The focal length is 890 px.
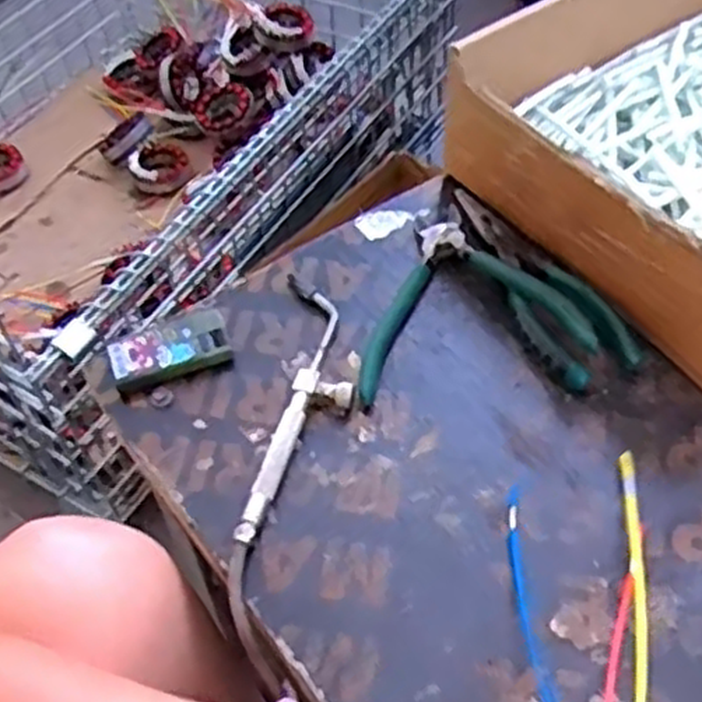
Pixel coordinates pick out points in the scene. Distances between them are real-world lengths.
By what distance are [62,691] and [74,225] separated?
1.04m

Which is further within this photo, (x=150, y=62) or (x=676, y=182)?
(x=150, y=62)

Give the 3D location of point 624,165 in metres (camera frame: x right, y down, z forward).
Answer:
(0.172, -0.117, 0.571)

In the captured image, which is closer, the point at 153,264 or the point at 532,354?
the point at 532,354

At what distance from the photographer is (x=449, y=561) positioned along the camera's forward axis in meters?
0.42

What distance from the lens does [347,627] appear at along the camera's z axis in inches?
15.85

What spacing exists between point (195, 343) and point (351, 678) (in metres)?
0.20

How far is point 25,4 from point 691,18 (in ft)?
4.02

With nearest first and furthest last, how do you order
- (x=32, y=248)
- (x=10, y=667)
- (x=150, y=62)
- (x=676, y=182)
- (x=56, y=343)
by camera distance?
(x=10, y=667) < (x=676, y=182) < (x=56, y=343) < (x=32, y=248) < (x=150, y=62)

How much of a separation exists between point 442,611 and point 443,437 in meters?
0.10

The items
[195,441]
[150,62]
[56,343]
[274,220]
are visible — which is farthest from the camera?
[150,62]

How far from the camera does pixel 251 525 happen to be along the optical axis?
428 millimetres

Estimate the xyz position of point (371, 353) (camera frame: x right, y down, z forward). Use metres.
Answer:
(0.011, 0.001, 0.504)

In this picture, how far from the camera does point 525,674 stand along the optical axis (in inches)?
15.34

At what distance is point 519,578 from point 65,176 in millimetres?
1124

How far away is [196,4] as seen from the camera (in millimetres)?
1453

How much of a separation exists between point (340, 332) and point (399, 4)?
72.4 cm

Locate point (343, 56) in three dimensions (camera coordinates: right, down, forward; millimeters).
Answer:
(-9, -342, 1042)

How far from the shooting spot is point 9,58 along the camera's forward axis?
55.89 inches

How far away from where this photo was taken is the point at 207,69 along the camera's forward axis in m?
1.39

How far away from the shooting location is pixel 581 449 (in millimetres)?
464

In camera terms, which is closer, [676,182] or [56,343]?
[676,182]

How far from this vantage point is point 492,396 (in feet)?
1.59
